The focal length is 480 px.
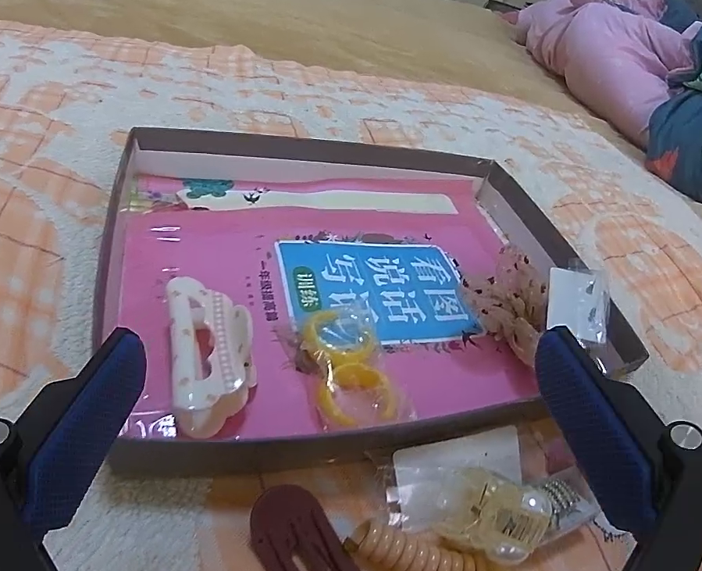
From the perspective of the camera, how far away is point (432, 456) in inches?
8.09

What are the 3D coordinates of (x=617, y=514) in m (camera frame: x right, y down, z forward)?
(0.048, 0.044, 0.071)

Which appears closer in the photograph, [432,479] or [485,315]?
[432,479]

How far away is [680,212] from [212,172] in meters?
0.596

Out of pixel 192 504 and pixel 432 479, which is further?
pixel 432 479

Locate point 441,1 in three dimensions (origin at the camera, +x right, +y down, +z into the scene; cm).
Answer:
(34.3, -101.8, 151.2)

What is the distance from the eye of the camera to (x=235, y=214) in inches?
12.39

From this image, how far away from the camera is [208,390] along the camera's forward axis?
7.44 inches

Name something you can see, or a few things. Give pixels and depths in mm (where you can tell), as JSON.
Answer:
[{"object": "shallow brown box", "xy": [306, 444], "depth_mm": 179}, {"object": "clear bag", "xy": [351, 369]}, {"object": "tan spiral hair tie", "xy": [432, 560]}, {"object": "pink book", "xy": [222, 251], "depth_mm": 284}, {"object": "bagged clear-yellow clip", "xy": [486, 513]}]

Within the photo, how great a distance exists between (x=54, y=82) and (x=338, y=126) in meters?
0.294

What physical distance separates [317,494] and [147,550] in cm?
7.6

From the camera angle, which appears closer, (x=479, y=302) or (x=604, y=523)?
(x=604, y=523)

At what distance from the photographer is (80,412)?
0.256 ft

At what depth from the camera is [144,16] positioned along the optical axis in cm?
59.0

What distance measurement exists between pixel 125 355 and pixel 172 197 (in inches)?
9.27

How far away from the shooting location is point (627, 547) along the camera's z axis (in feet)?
0.642

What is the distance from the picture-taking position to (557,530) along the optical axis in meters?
0.189

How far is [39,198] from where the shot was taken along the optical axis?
0.266 m
